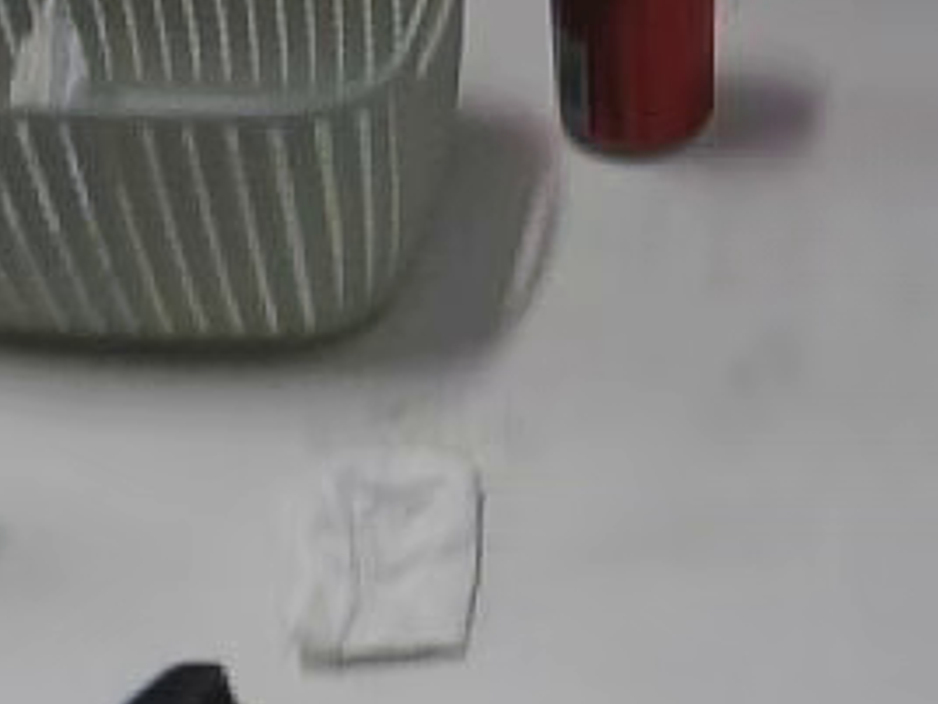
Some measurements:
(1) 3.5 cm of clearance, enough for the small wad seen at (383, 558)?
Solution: no
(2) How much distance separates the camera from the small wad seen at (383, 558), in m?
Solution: 0.459 m
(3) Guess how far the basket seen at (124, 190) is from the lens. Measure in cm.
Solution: 46.5 cm
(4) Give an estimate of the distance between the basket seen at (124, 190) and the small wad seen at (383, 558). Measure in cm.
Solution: 12.2 cm
